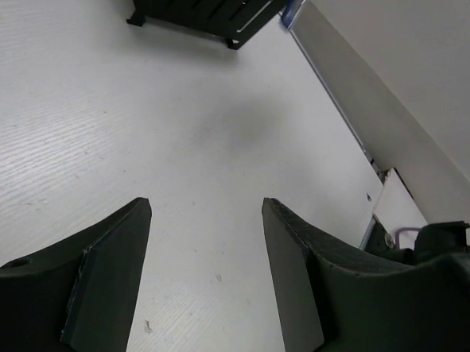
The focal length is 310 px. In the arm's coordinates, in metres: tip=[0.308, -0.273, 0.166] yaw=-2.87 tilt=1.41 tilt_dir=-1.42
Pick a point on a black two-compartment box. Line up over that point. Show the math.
Black two-compartment box: pixel (228, 6)
Going straight down, the gripper lands at: (101, 257)
Error right in the picture ~ 0.083 m
Error up in the picture ~ 0.306 m
Picture right, in the arm's axes = (cos(yaw), sin(yaw)) = (cos(-2.87), sin(-2.87)) = (-0.963, -0.268)
Picture up, in the arm's axes = (-sin(yaw), cos(yaw)) = (0.268, -0.963)
Move = error right * picture right + error up * picture up = 0.083 * (-0.963, -0.268) + 0.306 * (0.268, -0.963) = (0.002, -0.317) m
Target = tip + move = (0.308, -0.273) + (0.002, -0.317) = (0.310, -0.590) m
Distance to move = sqrt(0.002**2 + (-0.317)**2) = 0.317 m
Lined up before the move (within 0.02 m)? 0.317 >= 0.02, so no
